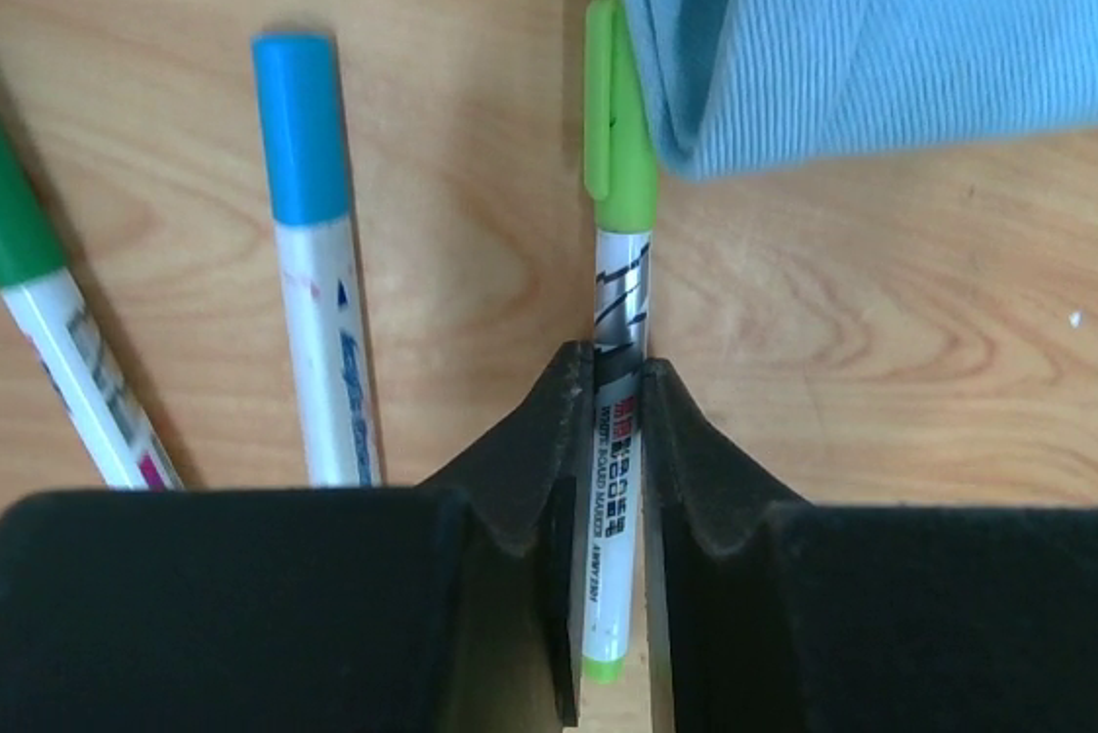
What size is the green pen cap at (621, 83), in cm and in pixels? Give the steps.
Physical span ~ 3.7 cm
Edge pixels: (621, 4), (621, 231)
Apparent span = 231 - 4 = 227 px
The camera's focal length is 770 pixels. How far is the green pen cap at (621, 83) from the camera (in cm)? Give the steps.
Depth = focal length * physical span / apparent span = 770 * 3.7 / 227 = 12.6 cm
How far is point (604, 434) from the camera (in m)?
0.145
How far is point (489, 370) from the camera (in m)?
0.150
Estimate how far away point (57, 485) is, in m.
0.144
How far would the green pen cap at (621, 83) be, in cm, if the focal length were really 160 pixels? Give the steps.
Depth = focal length * physical span / apparent span = 160 * 3.7 / 227 = 2.6 cm
